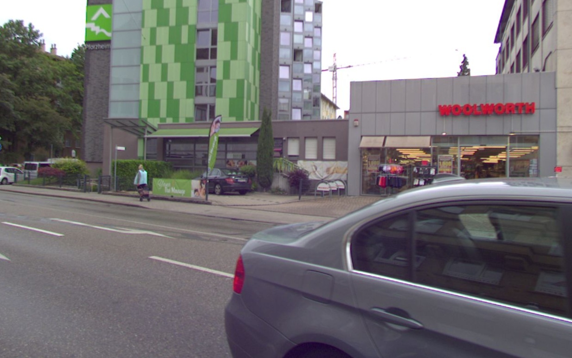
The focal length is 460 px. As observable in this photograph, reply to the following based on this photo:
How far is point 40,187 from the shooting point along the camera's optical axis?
32.0 m

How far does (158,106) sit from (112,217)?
2026 centimetres

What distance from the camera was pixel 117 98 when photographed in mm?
34022

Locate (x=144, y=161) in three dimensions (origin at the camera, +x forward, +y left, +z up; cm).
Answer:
(2852, 884, 103)

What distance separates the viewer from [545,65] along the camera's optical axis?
77.4 feet

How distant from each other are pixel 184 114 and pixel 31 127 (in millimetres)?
31203

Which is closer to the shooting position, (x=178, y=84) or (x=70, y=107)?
(x=178, y=84)

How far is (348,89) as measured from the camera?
76.1 ft

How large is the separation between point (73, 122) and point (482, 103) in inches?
2432

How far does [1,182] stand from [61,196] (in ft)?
53.8

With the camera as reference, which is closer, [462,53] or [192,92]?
[192,92]

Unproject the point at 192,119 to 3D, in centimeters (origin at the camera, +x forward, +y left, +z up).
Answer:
(3252, 666, 414)

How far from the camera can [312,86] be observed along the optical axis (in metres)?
47.2

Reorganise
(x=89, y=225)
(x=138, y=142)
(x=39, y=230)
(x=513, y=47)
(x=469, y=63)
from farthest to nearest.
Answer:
(x=469, y=63) → (x=513, y=47) → (x=138, y=142) → (x=89, y=225) → (x=39, y=230)

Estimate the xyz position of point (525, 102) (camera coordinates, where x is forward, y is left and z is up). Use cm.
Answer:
(2082, -1060, 330)

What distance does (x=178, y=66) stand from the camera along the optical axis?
32.6m

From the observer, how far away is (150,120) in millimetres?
33093

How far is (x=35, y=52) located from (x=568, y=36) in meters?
61.9

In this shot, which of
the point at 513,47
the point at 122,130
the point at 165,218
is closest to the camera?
the point at 165,218

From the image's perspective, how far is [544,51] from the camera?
2318 cm

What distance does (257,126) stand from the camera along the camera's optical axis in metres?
28.2

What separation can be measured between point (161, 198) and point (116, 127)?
10651 millimetres

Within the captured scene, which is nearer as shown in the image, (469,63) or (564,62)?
(564,62)
